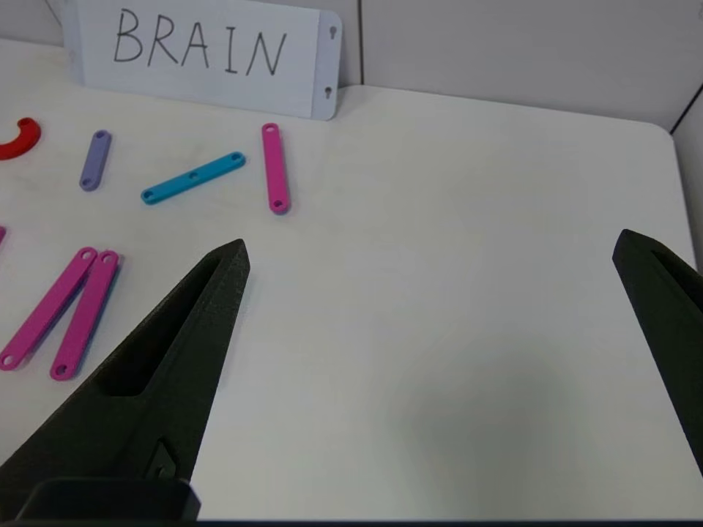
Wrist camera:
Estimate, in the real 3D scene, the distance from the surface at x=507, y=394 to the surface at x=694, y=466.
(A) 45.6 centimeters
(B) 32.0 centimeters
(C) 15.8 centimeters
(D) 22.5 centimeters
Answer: (C)
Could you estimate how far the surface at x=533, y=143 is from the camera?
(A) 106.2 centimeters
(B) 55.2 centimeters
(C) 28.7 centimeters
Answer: (B)
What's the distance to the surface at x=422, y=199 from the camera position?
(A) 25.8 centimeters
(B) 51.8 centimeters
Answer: (B)
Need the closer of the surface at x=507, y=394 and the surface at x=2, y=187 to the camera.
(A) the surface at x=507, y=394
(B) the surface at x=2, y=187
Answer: (A)
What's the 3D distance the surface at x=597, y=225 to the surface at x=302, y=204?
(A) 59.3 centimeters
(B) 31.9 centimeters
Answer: (B)
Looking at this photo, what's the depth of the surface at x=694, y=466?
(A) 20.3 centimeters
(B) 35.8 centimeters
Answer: (B)
